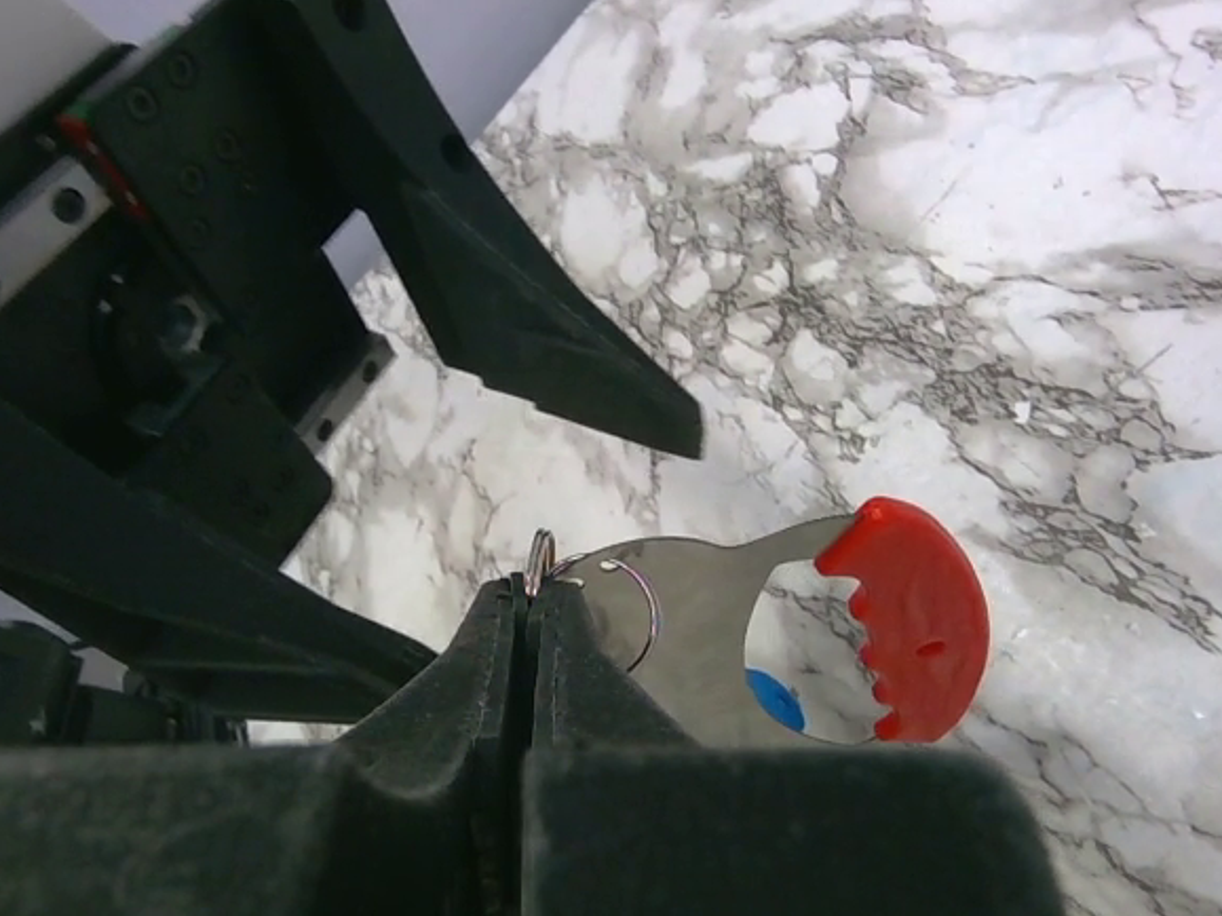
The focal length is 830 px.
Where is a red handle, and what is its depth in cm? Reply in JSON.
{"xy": [917, 602], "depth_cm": 17.6}
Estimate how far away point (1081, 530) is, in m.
0.25
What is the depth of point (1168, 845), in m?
0.21
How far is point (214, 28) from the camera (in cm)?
14.1
